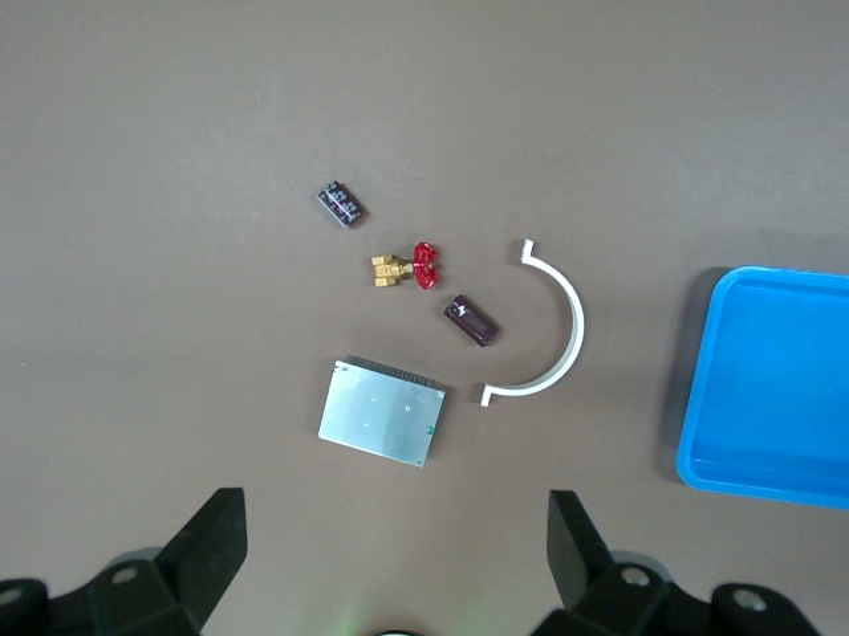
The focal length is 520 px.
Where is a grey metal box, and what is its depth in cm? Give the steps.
Pixel: (381, 410)
Edge pixels: (328, 394), (436, 426)
Apparent span = sqrt((436 - 328)^2 + (426 - 394)^2) = 113 px
Actual span: about 13.0 cm
Distance from the camera = focal length * actual span / apparent span = 520 * 13.0 / 113 = 59.8 cm
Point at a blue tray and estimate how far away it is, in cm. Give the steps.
Pixel: (764, 433)
Edge pixels: (761, 496), (786, 271)
Apparent span = sqrt((786 - 761)^2 + (496 - 271)^2) = 226 px
Actual span: about 26.1 cm
Distance from the camera = focal length * actual span / apparent span = 520 * 26.1 / 226 = 60.1 cm
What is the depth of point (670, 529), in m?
0.638
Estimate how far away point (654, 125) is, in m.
0.555
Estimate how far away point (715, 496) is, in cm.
62.7
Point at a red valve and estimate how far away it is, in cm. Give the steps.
Pixel: (426, 264)
Edge pixels: (426, 243), (426, 289)
Apparent span = 289 - 243 = 46 px
Actual span: about 5.1 cm
Distance from the camera = focal length * actual span / apparent span = 520 * 5.1 / 46 = 57.7 cm
